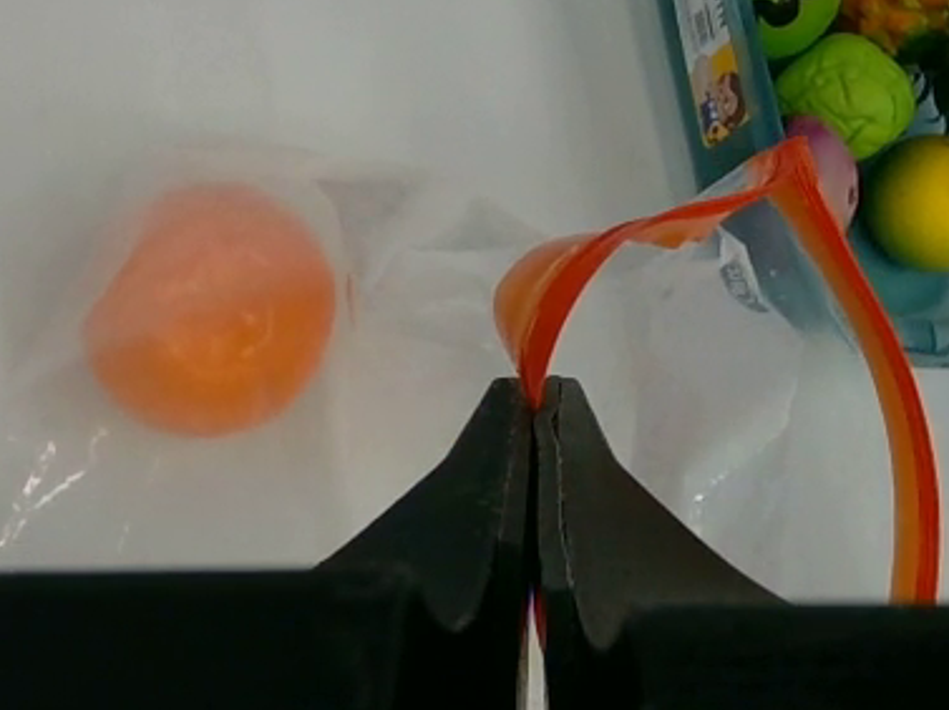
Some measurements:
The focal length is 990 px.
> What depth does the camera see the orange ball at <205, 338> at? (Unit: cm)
34.0 centimetres
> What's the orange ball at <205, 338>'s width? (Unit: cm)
8.0 centimetres
